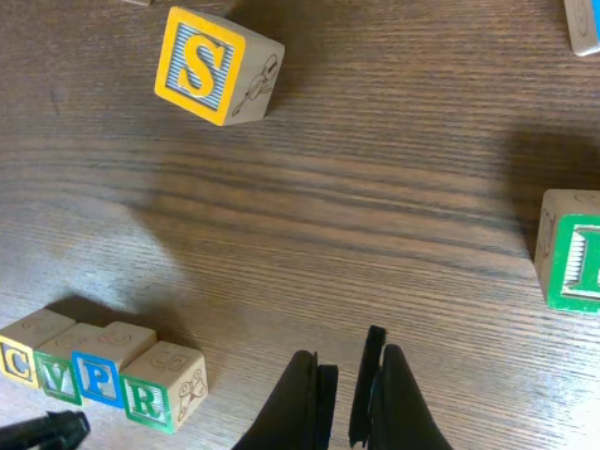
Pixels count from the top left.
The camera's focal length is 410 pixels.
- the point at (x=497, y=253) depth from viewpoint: 15.0 cm
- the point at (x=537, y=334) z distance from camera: 15.4 cm
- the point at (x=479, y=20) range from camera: 13.0 cm
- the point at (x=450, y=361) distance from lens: 17.1 cm
